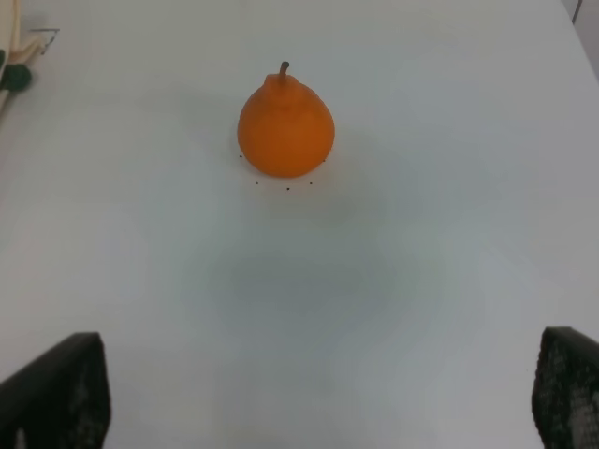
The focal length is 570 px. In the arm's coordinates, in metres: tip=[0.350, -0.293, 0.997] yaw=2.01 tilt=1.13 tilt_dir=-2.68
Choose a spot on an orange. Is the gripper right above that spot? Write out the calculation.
Orange: at (285, 126)
Going straight down, the gripper lands: below the image
Error right in the image ≈ -0.012 m
Error up in the image ≈ 0.264 m
Image right, in the arm's axes = (cos(yaw), sin(yaw)) = (cos(2.01), sin(2.01)) = (-0.425, 0.905)
Image up, in the arm's axes = (-sin(yaw), cos(yaw)) = (-0.905, -0.425)
Move = error right × image right + error up × image up = -0.012 × (-0.425, 0.905) + 0.264 × (-0.905, -0.425) = (-0.234, -0.123) m
New position = tip + move = (0.350, -0.293) + (-0.234, -0.123) = (0.116, -0.416) m
Length of the move = √((-0.234)² + (-0.123)²) = 0.264 m
Lined up (within 0.02 m)? 0.264 ≥ 0.02, so no
